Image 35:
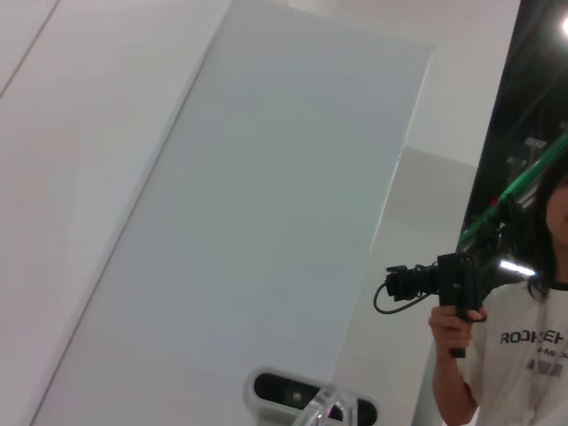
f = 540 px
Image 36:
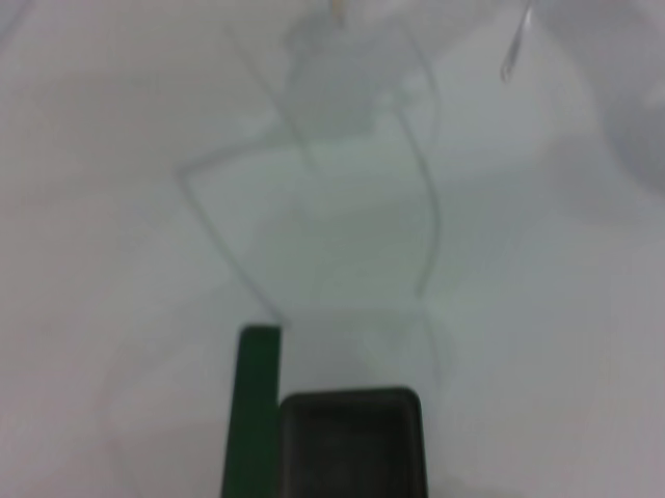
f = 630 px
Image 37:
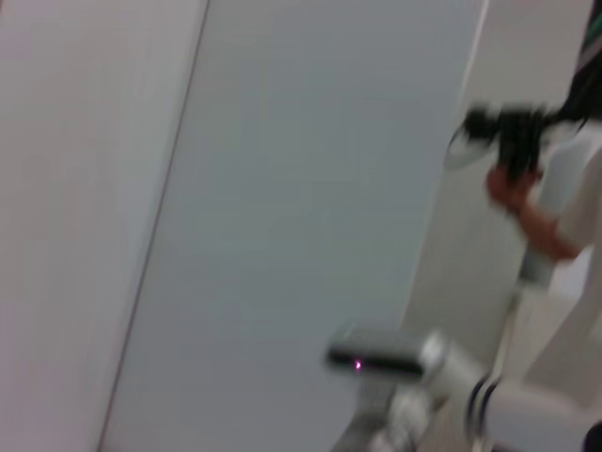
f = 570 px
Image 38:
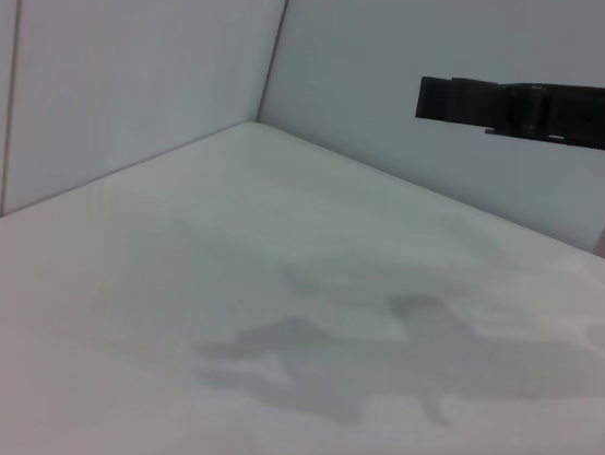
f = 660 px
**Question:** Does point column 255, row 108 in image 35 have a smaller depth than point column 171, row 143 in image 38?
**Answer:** Nope

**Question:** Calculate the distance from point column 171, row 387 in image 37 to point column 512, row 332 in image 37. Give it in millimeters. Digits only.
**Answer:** 976

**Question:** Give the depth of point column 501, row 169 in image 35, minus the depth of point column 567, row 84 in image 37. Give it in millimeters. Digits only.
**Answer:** 2767

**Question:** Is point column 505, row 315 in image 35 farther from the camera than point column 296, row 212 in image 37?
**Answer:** Yep

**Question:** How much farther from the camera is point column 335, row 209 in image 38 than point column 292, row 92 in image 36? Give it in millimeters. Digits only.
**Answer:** 142

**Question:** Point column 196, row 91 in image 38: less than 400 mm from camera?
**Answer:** Nope

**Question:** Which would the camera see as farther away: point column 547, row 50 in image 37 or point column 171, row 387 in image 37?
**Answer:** point column 547, row 50 in image 37

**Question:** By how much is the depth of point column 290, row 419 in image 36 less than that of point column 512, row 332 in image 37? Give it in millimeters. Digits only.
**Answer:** 1174

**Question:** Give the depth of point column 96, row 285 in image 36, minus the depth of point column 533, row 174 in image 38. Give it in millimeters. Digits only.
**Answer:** -301

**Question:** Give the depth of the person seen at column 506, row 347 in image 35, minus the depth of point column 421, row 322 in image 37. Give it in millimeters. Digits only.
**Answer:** -607

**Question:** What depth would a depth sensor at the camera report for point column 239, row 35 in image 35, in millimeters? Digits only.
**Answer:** 983

